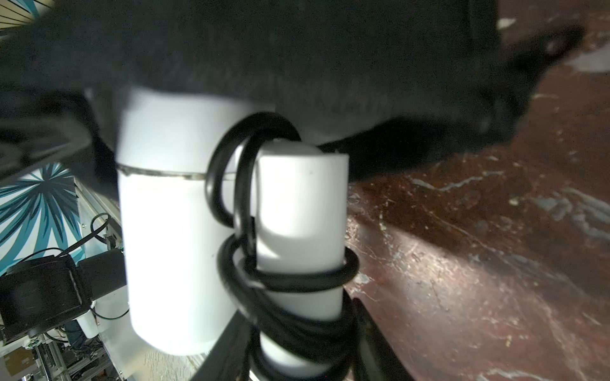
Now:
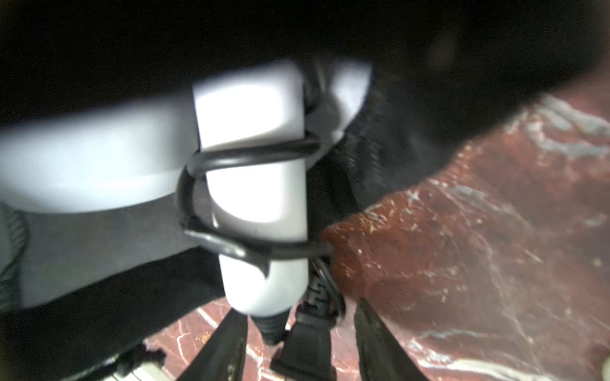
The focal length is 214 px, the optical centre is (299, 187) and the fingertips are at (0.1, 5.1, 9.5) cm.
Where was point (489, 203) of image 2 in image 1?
[544, 271]
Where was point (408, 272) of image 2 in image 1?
[473, 317]
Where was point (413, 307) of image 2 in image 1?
[479, 346]
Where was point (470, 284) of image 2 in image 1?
[532, 334]
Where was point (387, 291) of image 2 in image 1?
[454, 331]
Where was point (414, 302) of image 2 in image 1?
[480, 342]
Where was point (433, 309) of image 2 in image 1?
[499, 350]
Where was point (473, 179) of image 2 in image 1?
[527, 251]
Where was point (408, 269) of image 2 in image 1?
[473, 315]
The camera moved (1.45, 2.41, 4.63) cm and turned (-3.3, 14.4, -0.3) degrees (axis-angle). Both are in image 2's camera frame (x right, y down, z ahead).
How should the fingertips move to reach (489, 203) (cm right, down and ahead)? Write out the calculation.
Same point in image 1: (544, 271)
Lens distortion: small
With the camera's turn undone = (544, 271) rotated by (3.3, -14.4, 0.3) degrees = (443, 243)
Disparity in x = 443 - 489 = -46 px
Pixels from centre = 443 - 299 = 144 px
Depth = (focal length * move right - pixels from centre * move ahead) / disparity = (214 * 1.45 - 144 * 4.63) / (-46) = (310.3 - 666.72) / (-46) = -356.42 / (-46) = 7.7 cm
Right of the camera = (x - centre x) * depth / focal length = (489 - 299) * 7.7 / 214 = 6.8 cm
Down from the camera = (y - centre y) * depth / focal length = (203 - 187) * 7.7 / 214 = 0.6 cm
From the fingertips = (right, down, depth) - fingertips = (6.8, 0.6, 7.7) - (0.1, 5.1, 9.5) = (6.7, -4.5, -1.8) cm
Between the fingers? no
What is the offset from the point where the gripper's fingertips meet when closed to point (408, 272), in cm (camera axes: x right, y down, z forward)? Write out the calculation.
Same point in image 1: (473, 317)
Lens distortion: small
With the camera's turn undone = (473, 317) rotated by (3.3, -14.4, 0.3) degrees = (394, 284)
Disparity in x = 394 - 408 = -14 px
Pixels from centre = 394 - 299 = 95 px
Depth = (focal length * move right - pixels from centre * move ahead) / disparity = (214 * 1.45 - 95 * 4.63) / (-14) = (310.3 - 439.85) / (-14) = -129.55 / (-14) = 9.3 cm
Right of the camera: about 4.7 cm
Down from the camera: about 3.4 cm
From the fingertips = (right, down, depth) - fingertips = (4.7, 3.4, 9.3) - (0.1, 5.1, 9.5) = (4.6, -1.7, -0.2) cm
Between the fingers? maybe
